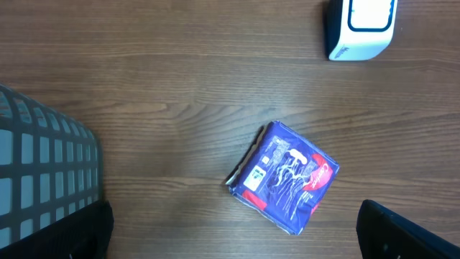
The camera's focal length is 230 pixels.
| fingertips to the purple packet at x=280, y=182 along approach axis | 20 centimeters |
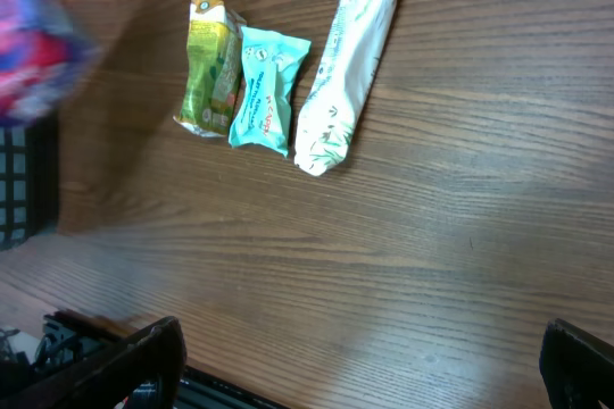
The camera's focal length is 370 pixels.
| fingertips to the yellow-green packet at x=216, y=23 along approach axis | 33 centimeters |
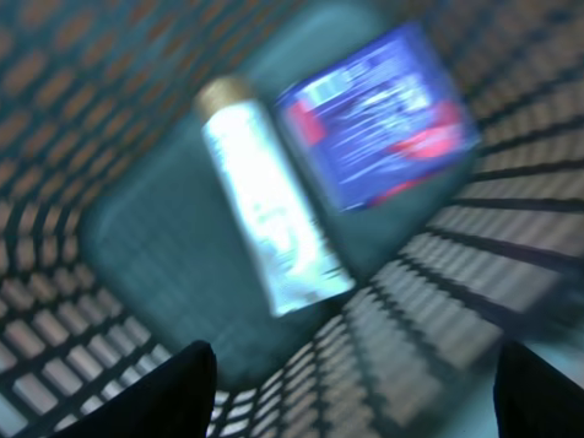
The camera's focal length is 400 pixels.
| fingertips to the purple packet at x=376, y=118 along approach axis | 29 centimeters |
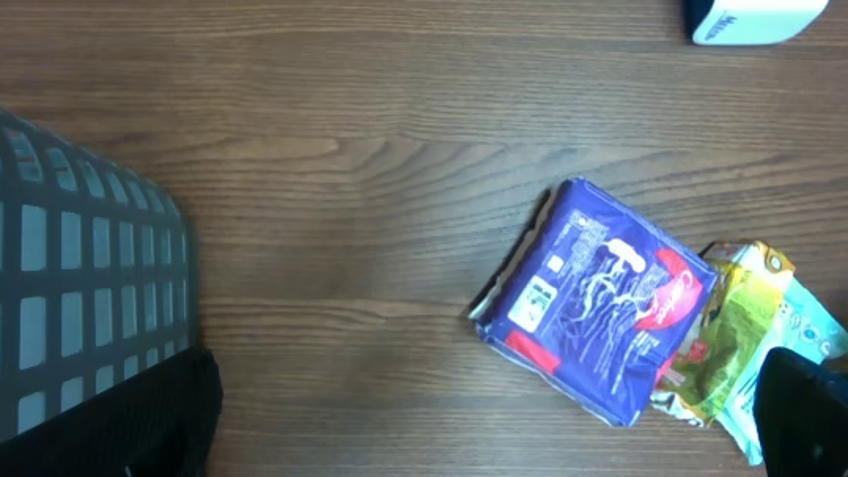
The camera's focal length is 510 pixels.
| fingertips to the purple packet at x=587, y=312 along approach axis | 20 centimeters |
